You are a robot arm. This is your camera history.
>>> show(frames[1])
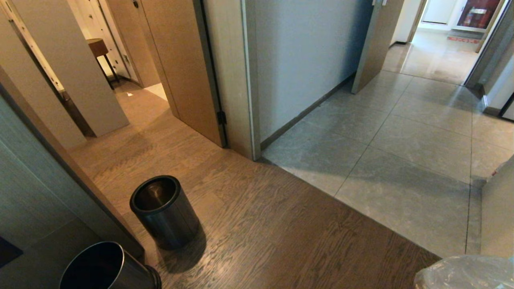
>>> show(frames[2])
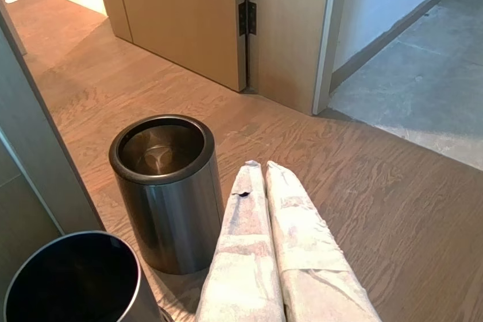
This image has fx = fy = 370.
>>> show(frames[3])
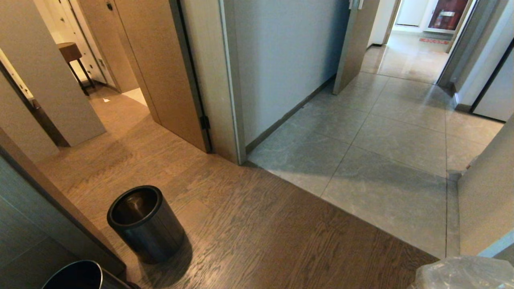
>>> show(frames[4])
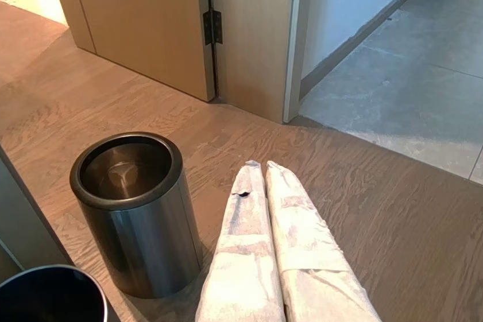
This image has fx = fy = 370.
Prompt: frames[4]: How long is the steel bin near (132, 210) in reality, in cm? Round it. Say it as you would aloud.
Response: Thirty-seven centimetres

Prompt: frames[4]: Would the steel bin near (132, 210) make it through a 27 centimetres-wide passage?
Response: Yes

